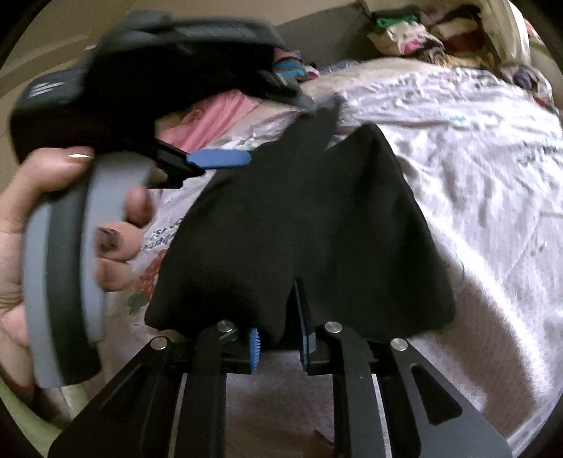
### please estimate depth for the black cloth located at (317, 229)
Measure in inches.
6.1 in

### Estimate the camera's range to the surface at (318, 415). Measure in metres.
0.078 m

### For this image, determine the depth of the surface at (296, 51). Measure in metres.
1.337 m

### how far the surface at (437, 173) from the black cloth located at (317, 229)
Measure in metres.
0.137 m

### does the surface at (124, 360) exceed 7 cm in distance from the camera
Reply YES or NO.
YES

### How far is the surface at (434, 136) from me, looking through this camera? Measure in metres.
0.204 m

